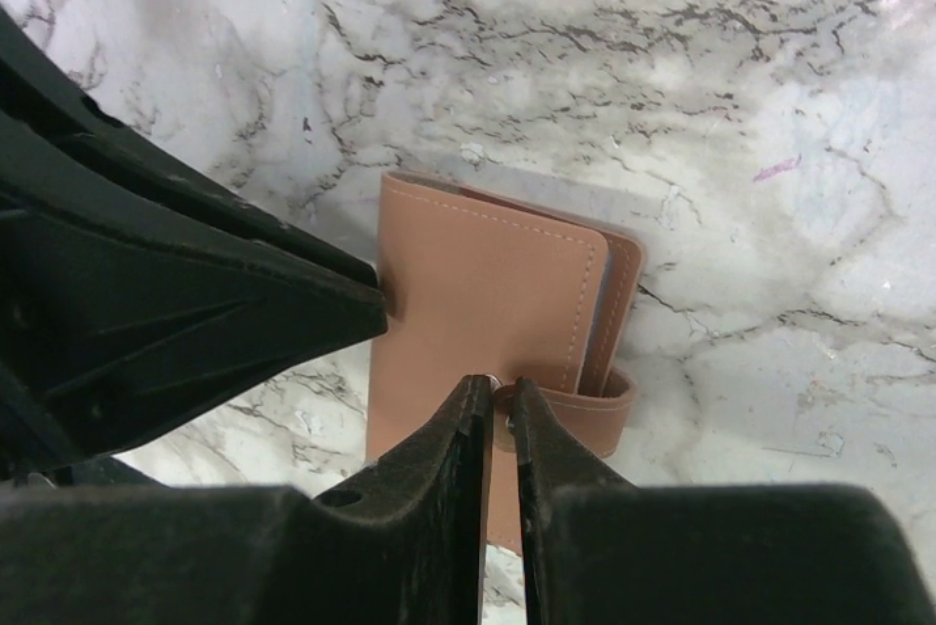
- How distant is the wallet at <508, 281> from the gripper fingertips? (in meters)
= 0.029
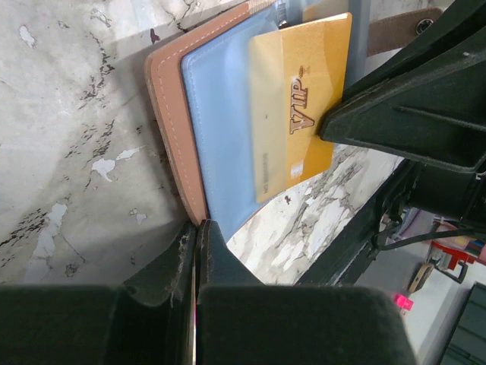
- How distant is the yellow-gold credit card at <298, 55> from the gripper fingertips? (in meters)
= 0.086
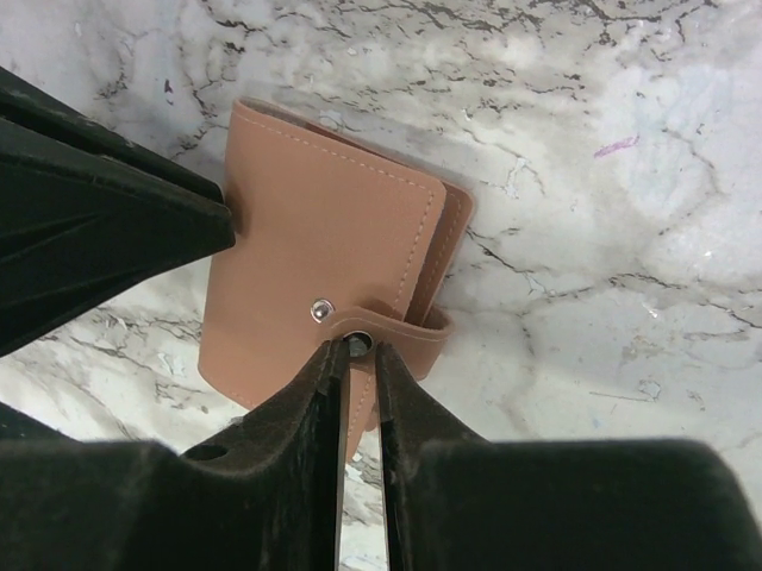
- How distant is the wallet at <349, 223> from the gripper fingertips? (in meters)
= 0.038
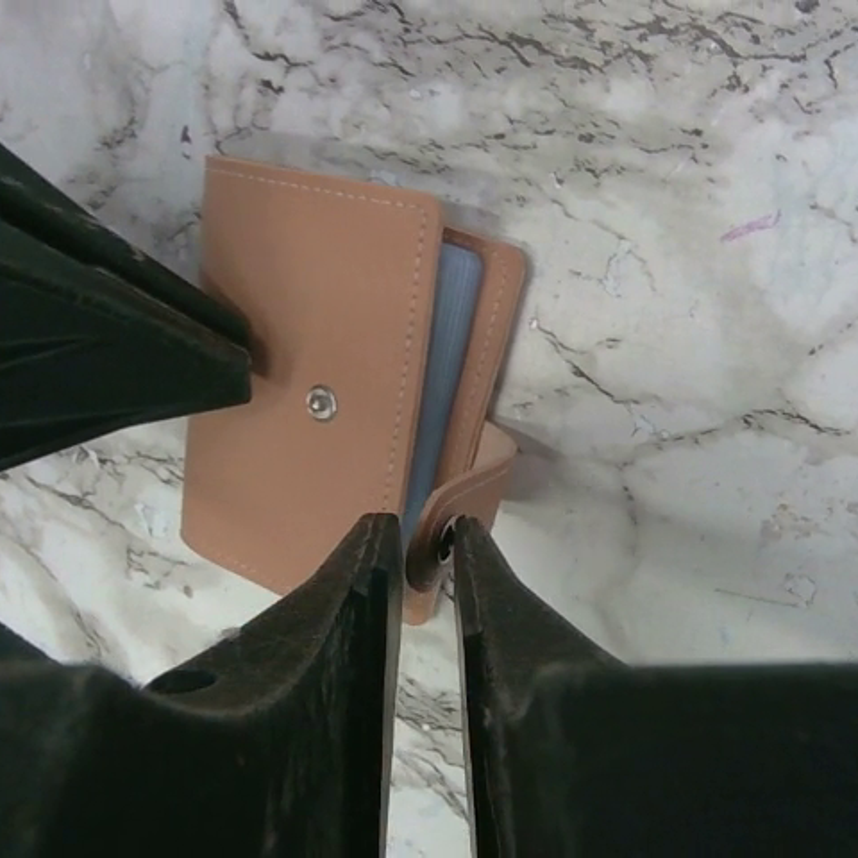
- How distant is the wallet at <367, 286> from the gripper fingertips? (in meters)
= 0.056
